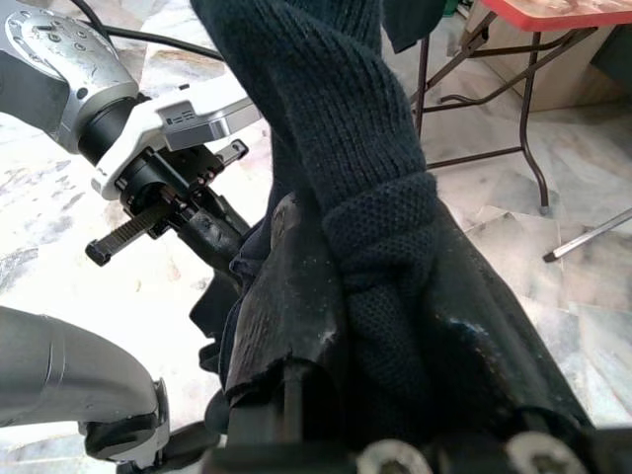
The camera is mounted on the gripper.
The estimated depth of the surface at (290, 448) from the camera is 0.064 metres.
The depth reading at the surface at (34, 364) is 0.322 metres.
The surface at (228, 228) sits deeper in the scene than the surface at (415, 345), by 0.180 metres.
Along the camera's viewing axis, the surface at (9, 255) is 0.984 metres out.
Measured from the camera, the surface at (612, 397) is 0.932 metres away.
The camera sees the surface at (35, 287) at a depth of 0.949 metres.
